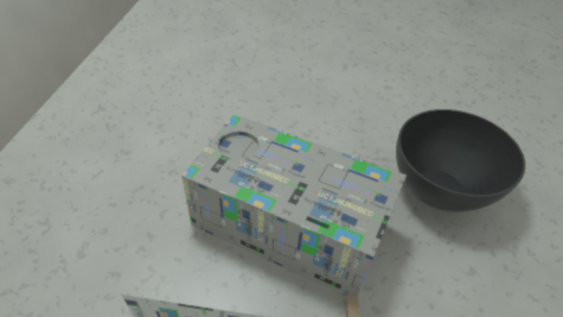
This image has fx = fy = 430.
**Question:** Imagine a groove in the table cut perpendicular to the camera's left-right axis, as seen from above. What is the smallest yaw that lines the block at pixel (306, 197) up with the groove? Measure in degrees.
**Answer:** 68

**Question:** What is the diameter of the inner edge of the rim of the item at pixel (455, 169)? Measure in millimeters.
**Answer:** 114

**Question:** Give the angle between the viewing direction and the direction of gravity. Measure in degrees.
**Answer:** 44

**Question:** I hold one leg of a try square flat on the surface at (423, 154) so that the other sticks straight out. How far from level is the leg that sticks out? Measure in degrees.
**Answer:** 40

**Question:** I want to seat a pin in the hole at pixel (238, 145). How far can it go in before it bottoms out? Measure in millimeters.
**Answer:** 5

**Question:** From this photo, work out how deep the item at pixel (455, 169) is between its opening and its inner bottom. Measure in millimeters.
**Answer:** 60

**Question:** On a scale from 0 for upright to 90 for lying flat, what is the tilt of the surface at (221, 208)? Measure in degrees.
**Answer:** 0

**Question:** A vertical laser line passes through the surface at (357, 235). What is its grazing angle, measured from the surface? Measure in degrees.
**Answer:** 90

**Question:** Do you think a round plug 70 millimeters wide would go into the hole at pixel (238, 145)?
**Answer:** No.

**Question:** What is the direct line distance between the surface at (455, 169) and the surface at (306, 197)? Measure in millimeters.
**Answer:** 214

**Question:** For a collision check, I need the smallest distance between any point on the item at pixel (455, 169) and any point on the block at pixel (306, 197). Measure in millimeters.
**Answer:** 21

